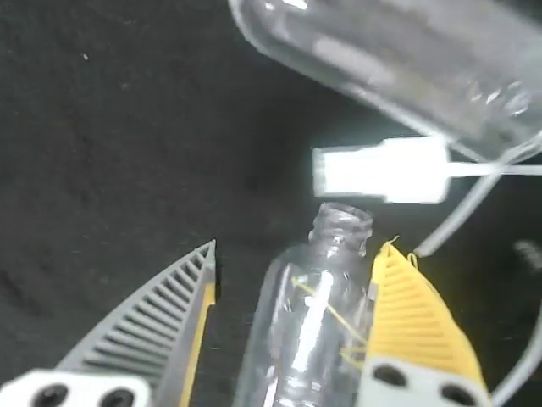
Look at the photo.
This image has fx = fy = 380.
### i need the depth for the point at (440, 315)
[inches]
around 3.6 inches

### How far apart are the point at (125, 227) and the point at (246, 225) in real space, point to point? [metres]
around 0.047 metres

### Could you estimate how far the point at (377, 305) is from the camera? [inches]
around 4.0 inches

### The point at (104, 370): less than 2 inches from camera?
no

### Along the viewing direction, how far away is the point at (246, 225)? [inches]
around 5.8 inches

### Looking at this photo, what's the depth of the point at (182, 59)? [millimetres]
around 132 millimetres

